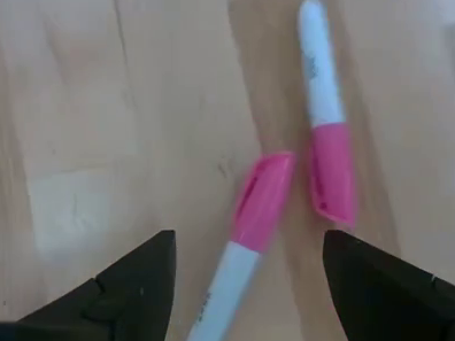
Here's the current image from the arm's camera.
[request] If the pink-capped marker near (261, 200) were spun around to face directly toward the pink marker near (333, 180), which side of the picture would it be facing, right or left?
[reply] right
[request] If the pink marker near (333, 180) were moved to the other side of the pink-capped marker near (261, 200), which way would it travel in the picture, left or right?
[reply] left
